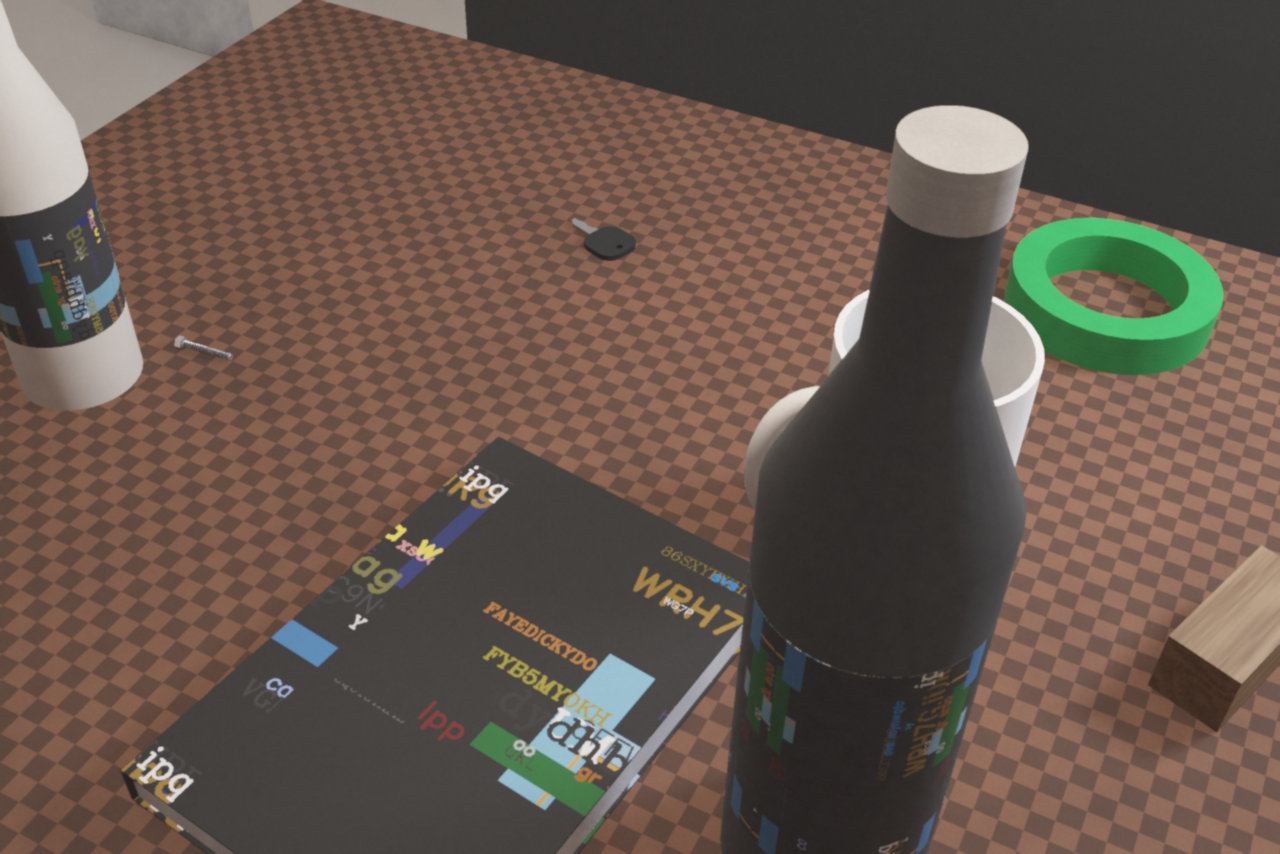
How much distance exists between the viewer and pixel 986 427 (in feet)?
1.190

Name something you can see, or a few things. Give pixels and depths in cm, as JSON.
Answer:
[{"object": "book", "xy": [461, 680], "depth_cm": 55.0}]

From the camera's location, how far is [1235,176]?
1.025m

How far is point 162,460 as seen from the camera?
667 mm

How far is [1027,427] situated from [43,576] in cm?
46.9

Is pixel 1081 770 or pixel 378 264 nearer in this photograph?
pixel 1081 770

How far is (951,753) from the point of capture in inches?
17.32

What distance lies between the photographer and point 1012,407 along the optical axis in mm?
541

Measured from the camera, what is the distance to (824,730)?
1.362 ft

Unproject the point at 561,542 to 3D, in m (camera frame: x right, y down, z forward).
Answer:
(-0.034, 0.050, 0.606)

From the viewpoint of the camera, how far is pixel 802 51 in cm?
112.8

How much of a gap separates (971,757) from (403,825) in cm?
22.3

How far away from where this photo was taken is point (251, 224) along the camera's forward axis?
0.816 meters

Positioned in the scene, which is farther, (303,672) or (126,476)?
(126,476)

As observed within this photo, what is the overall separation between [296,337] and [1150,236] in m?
0.475

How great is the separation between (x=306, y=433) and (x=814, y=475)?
1.234ft

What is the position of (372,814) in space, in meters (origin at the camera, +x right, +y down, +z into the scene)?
(-0.097, 0.141, 0.505)
